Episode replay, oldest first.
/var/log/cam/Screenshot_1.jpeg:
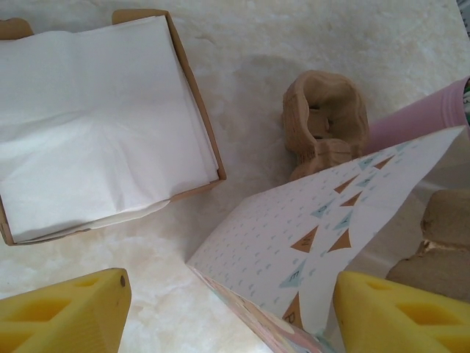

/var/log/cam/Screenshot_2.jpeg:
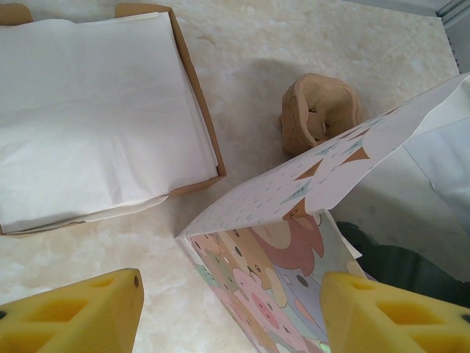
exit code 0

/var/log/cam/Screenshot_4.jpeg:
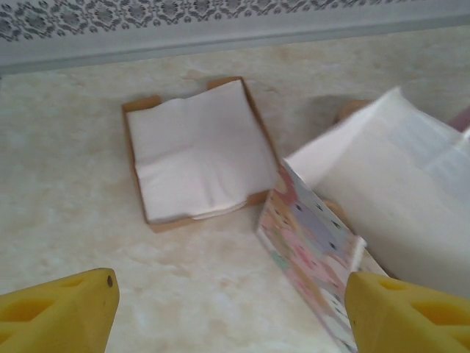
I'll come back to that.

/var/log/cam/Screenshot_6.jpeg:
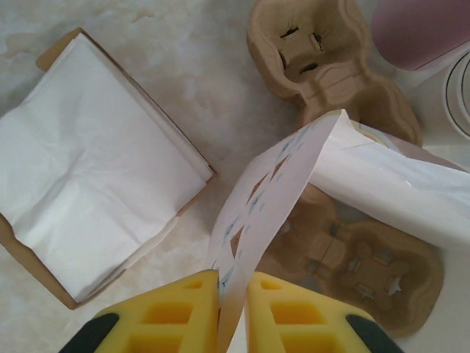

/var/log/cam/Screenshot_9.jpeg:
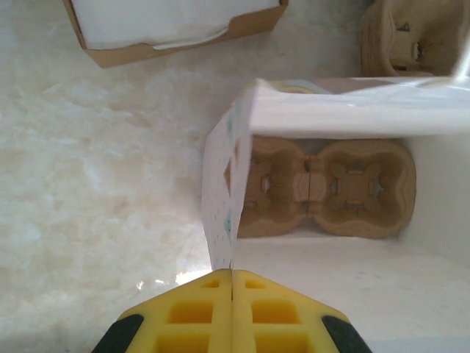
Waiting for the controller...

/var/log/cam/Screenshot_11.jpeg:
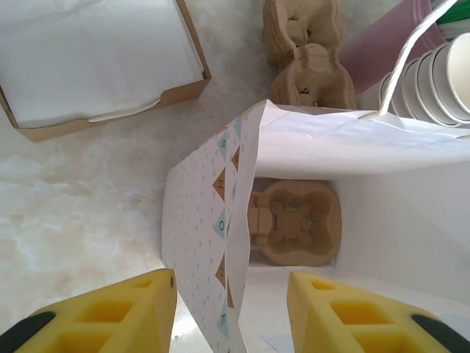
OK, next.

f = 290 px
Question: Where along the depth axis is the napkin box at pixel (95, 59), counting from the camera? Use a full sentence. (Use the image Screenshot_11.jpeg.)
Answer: Seen from the camera, the napkin box at pixel (95, 59) lies at a depth of 11.9 inches.

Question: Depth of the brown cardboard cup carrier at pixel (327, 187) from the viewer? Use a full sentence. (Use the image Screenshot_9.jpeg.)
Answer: The brown cardboard cup carrier at pixel (327, 187) lies at roughly 12.4 inches from the camera.

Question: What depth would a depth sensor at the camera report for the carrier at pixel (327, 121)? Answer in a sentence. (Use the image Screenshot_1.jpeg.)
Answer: The distance from the camera to the carrier at pixel (327, 121) comes out to 15.6 inches.

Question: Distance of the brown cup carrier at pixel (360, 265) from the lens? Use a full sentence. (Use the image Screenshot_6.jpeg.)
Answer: Looking through the camera, the brown cup carrier at pixel (360, 265) is about 13.2 inches away.

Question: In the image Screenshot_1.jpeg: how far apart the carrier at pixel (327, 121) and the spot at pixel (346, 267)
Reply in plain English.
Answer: Straight-line distance, the carrier at pixel (327, 121) to the spot at pixel (346, 267): 12.9 inches.

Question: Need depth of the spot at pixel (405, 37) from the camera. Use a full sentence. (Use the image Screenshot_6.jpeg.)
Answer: The spot at pixel (405, 37) lies at roughly 12.0 inches from the camera.

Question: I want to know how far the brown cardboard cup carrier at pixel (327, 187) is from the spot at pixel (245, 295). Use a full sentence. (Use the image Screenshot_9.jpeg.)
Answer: The direct distance between the brown cardboard cup carrier at pixel (327, 187) and the spot at pixel (245, 295) works out to 10.4 inches.

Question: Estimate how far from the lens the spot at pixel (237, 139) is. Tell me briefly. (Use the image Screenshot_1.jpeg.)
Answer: The spot at pixel (237, 139) sits 15.3 inches from the camera.

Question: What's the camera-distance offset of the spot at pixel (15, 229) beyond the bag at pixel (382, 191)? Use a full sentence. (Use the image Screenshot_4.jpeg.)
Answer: Behind the bag at pixel (382, 191), at a greater camera distance, sits the spot at pixel (15, 229), by 5.3 inches.

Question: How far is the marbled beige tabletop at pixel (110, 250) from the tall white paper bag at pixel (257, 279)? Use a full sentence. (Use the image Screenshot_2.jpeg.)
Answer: Between the marbled beige tabletop at pixel (110, 250) and the tall white paper bag at pixel (257, 279), the distance is 7.7 inches.

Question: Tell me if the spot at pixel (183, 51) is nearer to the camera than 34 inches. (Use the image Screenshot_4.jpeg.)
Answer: Yes

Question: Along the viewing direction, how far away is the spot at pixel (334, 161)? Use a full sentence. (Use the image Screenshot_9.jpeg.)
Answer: Seen from the camera, the spot at pixel (334, 161) lies at a depth of 12.4 inches.

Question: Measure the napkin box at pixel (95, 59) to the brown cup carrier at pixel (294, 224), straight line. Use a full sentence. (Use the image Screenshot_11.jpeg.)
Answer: The actual distance between the napkin box at pixel (95, 59) and the brown cup carrier at pixel (294, 224) is close to 12.1 inches.

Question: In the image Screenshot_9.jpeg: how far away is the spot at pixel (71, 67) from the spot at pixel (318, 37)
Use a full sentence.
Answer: A string stretched from the spot at pixel (318, 37) to the spot at pixel (71, 67) would measure 11.4 inches.

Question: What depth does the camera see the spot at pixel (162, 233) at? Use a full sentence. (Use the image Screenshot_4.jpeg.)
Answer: In camera coordinates, the spot at pixel (162, 233) has a depth of 17.4 inches.

